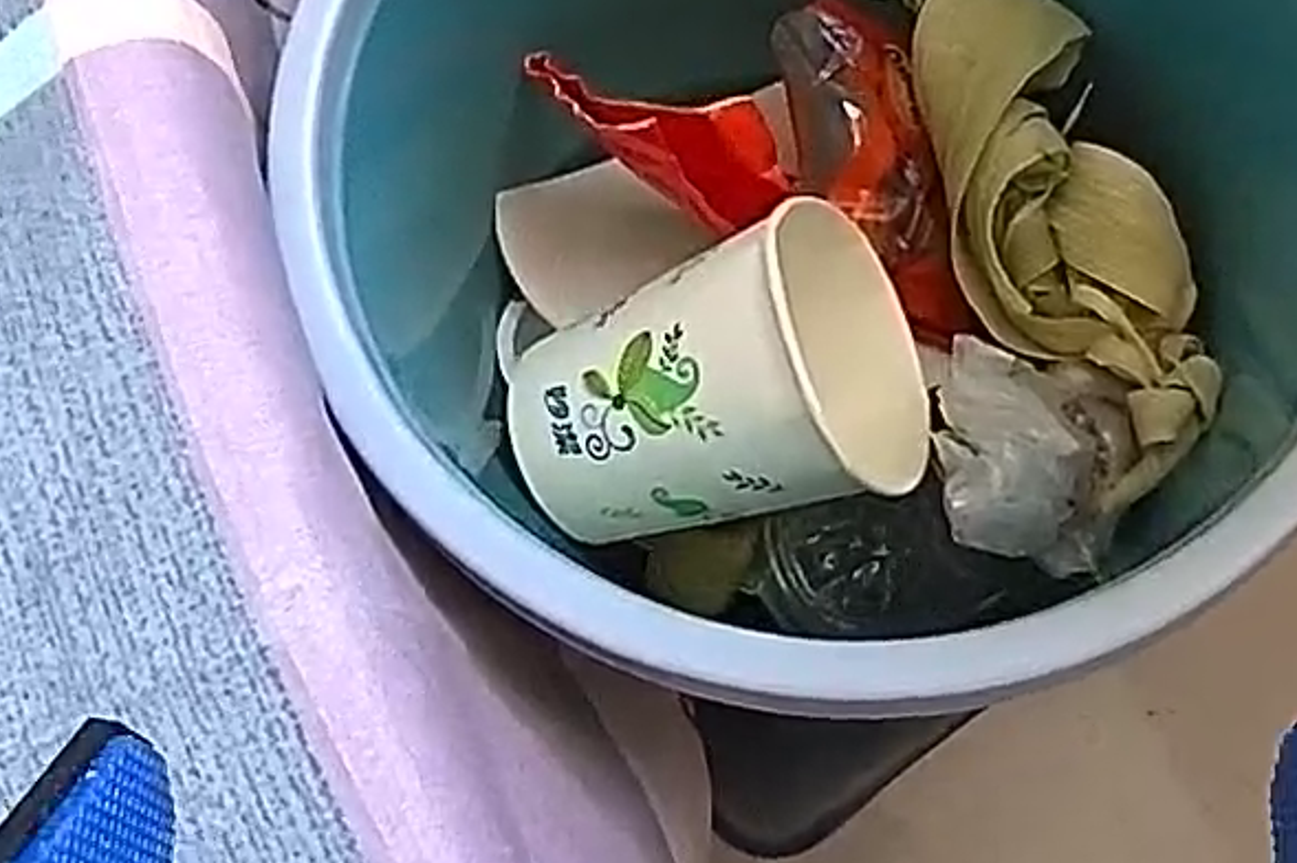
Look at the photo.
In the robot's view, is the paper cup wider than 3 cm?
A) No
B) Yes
B
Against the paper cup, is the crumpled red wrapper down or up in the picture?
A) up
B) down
A
